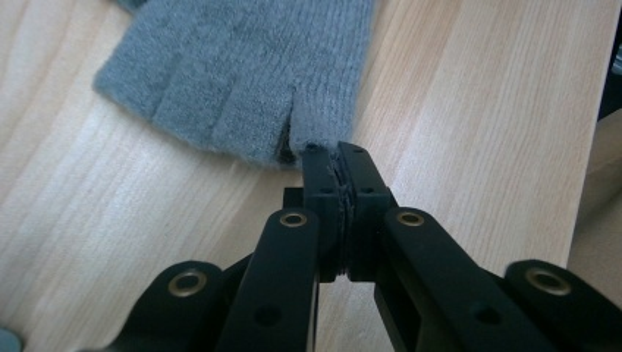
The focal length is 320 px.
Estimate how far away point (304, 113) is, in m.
0.108
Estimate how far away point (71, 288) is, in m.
0.107
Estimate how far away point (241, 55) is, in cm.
12.4
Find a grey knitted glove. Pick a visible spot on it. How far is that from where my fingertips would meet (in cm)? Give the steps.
Where the fingertips would meet: at (325, 162), depth ≈ 10.8 cm
Grey knitted glove: at (233, 69), depth ≈ 12.3 cm
Forward = object depth - fingertip depth = 12.3 - 10.8 = 1.5 cm
Right of the fingertips ≈ -3.4 cm
Down from the fingertips ≈ -3.6 cm
Straight-line distance = √(forward² + right² + down²) = √(1.5² + (-3.4)² + (-3.6)²) = 5.2 cm
